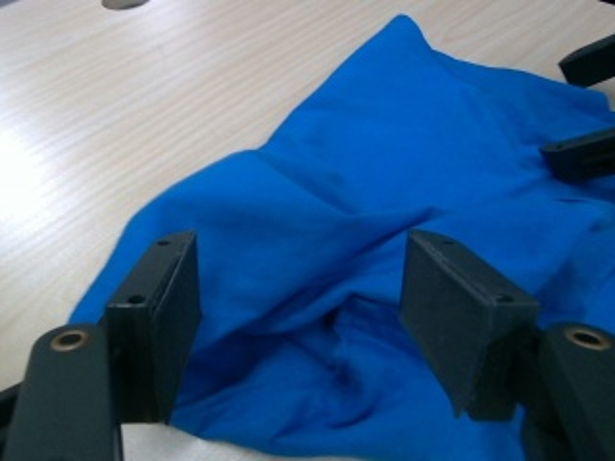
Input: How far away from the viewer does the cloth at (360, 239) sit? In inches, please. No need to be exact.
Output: ~7 in.
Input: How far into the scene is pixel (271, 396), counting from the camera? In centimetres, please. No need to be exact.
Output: ~17 cm.
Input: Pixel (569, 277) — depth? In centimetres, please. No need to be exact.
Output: ~20 cm.
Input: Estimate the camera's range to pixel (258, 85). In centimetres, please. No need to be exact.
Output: ~30 cm.
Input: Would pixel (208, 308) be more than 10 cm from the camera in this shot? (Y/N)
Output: Y.
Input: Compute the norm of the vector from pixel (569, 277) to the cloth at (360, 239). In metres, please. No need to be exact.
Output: ~0.10 m.
